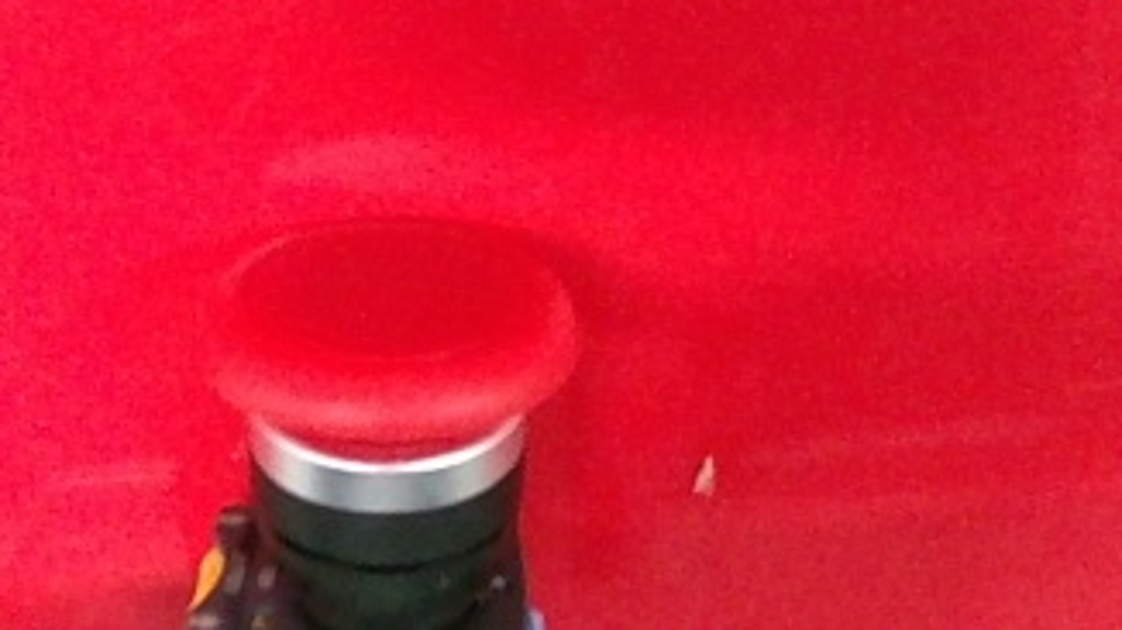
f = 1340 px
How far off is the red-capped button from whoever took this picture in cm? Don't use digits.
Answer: Fourteen centimetres
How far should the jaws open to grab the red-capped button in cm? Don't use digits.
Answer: Four centimetres
